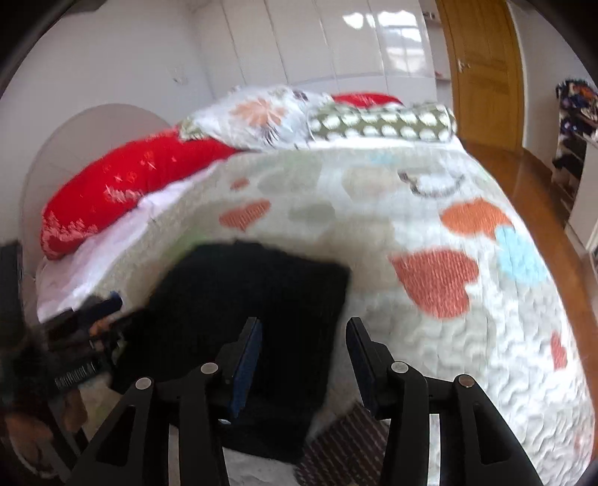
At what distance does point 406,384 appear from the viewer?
0.209ft

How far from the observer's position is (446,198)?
27.5cm

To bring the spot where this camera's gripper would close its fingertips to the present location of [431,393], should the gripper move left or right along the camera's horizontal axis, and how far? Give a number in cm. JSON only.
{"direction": "right", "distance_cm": 4.6}

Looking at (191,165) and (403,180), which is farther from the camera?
(191,165)

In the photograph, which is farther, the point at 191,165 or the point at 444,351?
the point at 191,165

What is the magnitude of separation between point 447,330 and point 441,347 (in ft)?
0.052

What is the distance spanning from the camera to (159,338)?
0.171 m

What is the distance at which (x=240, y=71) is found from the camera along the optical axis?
1592 mm

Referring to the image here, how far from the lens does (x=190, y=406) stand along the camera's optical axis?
54mm

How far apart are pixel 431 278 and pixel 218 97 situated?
8.603ft

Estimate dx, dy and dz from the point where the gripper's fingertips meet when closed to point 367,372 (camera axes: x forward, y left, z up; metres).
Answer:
(-0.052, -0.024, -0.004)

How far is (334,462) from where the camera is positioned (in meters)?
0.112

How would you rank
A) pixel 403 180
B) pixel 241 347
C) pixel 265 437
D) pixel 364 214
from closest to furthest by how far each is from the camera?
pixel 241 347
pixel 265 437
pixel 364 214
pixel 403 180

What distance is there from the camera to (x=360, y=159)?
0.437 m

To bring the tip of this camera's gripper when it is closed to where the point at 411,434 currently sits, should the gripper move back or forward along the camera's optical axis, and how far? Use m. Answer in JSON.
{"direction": "back", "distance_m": 0.085}

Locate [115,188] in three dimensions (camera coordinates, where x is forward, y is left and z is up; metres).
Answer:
(0.556, 0.620, 0.257)

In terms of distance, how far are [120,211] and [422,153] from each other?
0.925 m

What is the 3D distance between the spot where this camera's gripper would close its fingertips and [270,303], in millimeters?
57

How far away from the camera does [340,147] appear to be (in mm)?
518

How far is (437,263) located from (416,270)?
0.088 feet

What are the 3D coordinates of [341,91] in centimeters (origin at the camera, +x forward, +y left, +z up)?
(155.2, -35.2, 149.5)

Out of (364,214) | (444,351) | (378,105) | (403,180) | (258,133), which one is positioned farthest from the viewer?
(378,105)

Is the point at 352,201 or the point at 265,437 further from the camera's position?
the point at 352,201

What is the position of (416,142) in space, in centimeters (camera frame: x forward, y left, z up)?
(46.5, -28.8, 30.5)

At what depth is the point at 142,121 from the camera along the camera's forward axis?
47.93 inches

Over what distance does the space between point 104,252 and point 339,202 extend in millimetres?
616

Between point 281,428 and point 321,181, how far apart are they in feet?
1.232
